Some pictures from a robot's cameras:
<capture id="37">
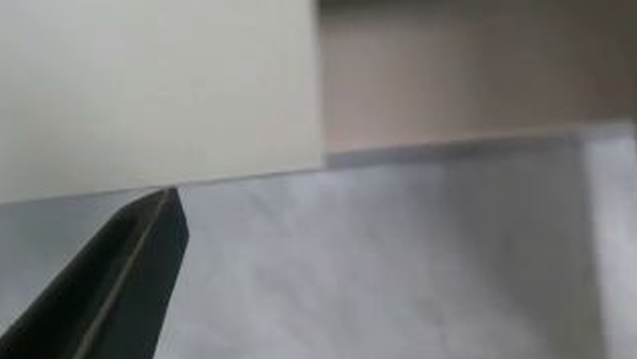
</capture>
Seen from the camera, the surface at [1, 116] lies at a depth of 61.1 centimeters.
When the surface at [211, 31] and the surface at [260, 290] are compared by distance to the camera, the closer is the surface at [211, 31].
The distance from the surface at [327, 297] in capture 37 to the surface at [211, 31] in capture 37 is 40.4 centimeters.
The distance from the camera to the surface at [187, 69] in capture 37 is 57.4 centimeters.
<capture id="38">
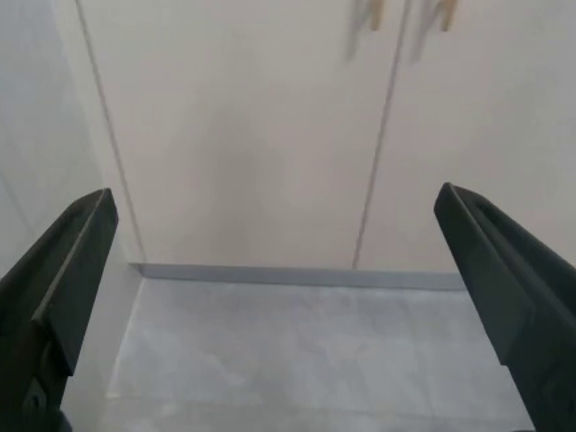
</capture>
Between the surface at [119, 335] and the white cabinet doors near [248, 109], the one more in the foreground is the white cabinet doors near [248, 109].
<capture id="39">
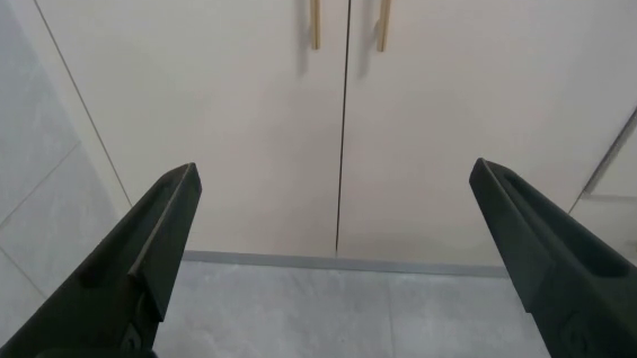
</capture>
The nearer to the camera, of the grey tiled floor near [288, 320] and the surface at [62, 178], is the surface at [62, 178].
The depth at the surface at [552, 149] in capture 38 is 67.5 centimeters.
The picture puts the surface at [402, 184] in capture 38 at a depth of 71.3 centimeters.
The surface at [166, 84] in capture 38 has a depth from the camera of 59.2 centimeters.
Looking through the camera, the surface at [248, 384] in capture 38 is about 78.0 centimeters away.
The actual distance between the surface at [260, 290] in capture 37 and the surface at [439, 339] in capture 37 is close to 23.4 centimeters.
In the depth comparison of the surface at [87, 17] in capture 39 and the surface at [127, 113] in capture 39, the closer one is the surface at [87, 17] in capture 39.
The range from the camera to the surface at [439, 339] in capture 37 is 80.6 centimeters.
